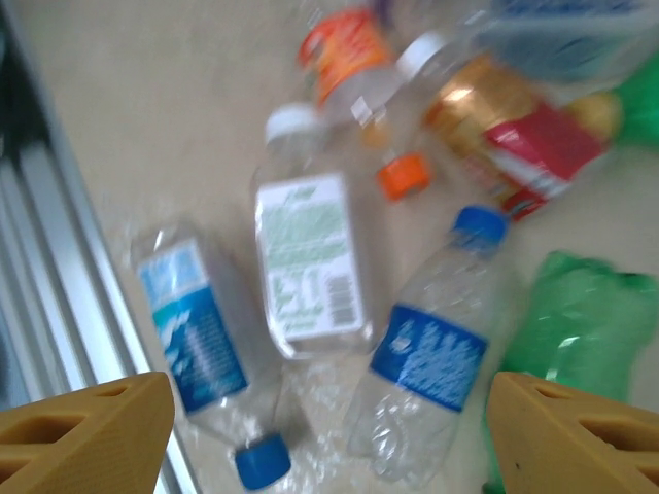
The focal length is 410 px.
So that the arms' paths don't cross, which object should the left-hand arm in the image handle, the green bottle seen at (589, 321) or the labelled bottle seen at (220, 355)?

the labelled bottle

In a mirror-image copy of this picture, where would the green bottle seen at (589, 321) be relative to the labelled bottle seen at (220, 355): left or right?

left

